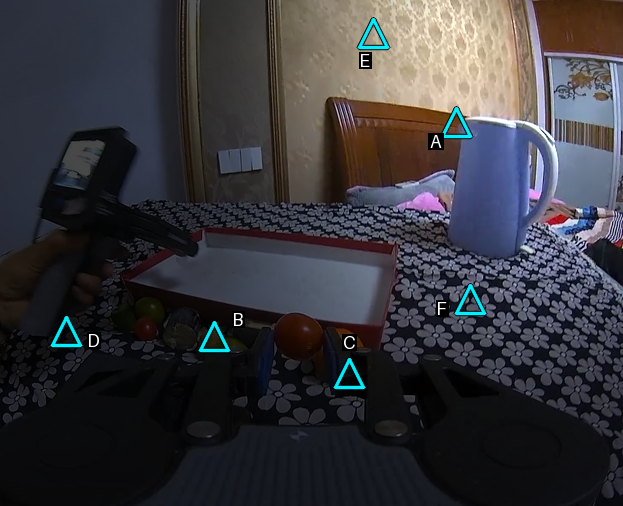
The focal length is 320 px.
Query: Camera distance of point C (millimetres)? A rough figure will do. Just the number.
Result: 93
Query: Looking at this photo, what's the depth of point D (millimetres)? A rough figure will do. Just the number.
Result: 283
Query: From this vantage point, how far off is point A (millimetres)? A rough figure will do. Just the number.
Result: 1650
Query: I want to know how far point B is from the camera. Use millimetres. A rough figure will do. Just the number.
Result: 277
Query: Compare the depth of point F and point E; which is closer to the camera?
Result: point F
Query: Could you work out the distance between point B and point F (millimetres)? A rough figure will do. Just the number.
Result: 288
